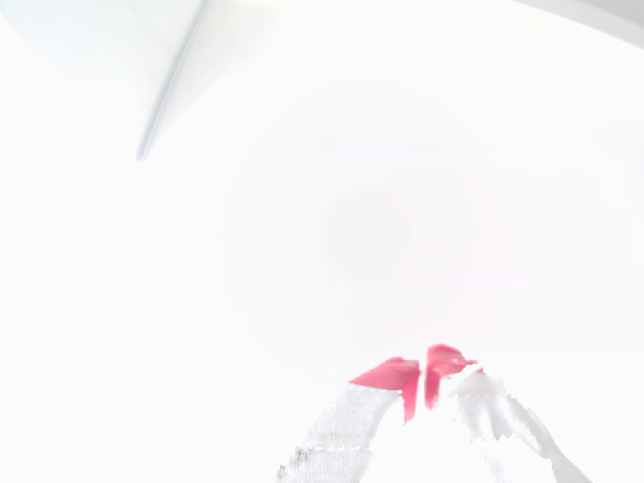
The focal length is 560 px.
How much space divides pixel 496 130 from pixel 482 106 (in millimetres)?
12

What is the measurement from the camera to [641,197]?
0.661 feet

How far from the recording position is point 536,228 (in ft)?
0.669

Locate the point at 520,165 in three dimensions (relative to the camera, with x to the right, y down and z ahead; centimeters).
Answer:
(7.8, -3.1, 20.7)

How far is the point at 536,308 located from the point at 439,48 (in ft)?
0.371

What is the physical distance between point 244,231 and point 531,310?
0.376 ft

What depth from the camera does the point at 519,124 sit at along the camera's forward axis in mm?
209

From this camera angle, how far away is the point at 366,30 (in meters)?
0.214

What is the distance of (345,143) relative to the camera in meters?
0.212

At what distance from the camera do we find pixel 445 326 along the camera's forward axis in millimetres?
202

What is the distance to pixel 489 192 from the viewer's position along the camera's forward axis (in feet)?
0.680

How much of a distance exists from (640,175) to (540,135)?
0.049 meters

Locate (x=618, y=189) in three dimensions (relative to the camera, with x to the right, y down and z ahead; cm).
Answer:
(12.3, -2.3, 20.3)

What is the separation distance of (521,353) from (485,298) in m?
0.026

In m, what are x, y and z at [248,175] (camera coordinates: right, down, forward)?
(-0.029, -0.026, 0.213)

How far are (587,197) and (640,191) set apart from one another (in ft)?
0.091

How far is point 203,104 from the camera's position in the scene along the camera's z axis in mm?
214

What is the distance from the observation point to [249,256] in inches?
8.25
